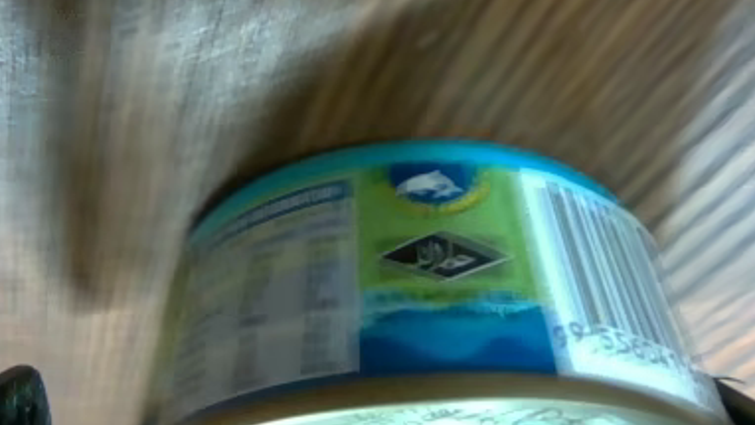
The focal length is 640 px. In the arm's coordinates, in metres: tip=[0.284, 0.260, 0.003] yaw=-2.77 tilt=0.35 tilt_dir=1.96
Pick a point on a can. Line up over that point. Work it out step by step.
Can: at (427, 368)
Where the gripper would land: (356, 309)
Error right in the image ≈ 0.007 m
Error up in the image ≈ 0.035 m (as if seen from straight overhead; perspective puts the point's pixel below the landing spot)
Image right, in the arm's axes = (cos(yaw), sin(yaw)) = (cos(-2.77), sin(-2.77)) = (-0.932, -0.363)
Image up, in the arm's axes = (-sin(yaw), cos(yaw)) = (0.363, -0.932)
Move = error right × image right + error up × image up = 0.007 × (-0.932, -0.363) + 0.035 × (0.363, -0.932) = (0.006, -0.035) m
Goal = tip + move = (0.284, 0.260) + (0.006, -0.035) = (0.290, 0.225) m
Distance to move = √(0.006² + (-0.035)²) = 0.036 m
Lined up before the move (within 0.02 m)? 0.036 ≥ 0.02, so no
